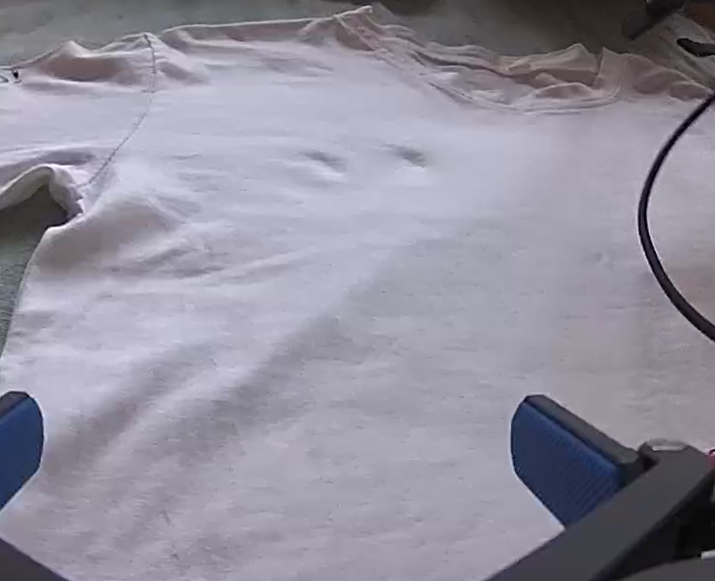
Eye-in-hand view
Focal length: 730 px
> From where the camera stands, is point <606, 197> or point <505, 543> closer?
point <505, 543>
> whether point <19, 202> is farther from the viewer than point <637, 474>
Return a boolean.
true
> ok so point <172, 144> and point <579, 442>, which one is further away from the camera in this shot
point <172, 144>
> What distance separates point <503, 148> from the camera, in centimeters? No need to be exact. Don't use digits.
thirty-five centimetres
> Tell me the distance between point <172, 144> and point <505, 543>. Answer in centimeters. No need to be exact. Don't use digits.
twenty-one centimetres
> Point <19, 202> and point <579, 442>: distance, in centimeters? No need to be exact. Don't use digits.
twenty-two centimetres
